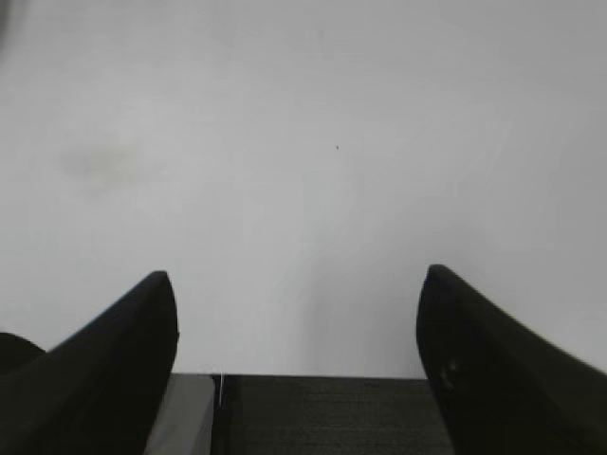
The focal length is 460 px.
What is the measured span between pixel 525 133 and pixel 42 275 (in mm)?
336

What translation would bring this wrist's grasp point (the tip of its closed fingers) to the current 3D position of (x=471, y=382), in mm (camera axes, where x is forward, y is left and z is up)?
(-29, -34, -8)

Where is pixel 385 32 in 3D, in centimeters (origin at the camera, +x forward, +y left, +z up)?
(31.8, -5.4, 12.1)

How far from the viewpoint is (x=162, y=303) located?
10.8 cm

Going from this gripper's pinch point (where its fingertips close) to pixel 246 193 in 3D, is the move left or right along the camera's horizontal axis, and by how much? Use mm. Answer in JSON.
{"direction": "left", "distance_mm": 39}

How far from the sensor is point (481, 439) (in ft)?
0.290

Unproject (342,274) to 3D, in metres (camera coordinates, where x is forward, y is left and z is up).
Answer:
(0.315, -0.025, -0.044)

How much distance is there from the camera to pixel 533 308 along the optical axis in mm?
325

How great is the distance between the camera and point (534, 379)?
7.2 centimetres

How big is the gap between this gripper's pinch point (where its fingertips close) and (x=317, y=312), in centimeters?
19.7

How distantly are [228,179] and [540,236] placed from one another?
219 millimetres

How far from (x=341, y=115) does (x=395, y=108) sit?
3.7 cm

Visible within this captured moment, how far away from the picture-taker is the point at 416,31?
320 mm

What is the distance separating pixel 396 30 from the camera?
1.046 ft

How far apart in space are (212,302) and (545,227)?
23.4 cm

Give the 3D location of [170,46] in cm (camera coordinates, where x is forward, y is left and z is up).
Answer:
(30.8, 8.9, 10.8)

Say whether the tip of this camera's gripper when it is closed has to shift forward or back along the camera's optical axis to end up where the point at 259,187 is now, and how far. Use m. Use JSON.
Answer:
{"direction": "forward", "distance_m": 0.191}

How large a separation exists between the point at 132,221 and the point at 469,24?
0.865 ft

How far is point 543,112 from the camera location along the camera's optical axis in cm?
32.6

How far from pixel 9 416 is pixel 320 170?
26.3 centimetres

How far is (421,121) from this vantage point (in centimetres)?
32.0

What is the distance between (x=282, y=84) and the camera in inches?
12.34
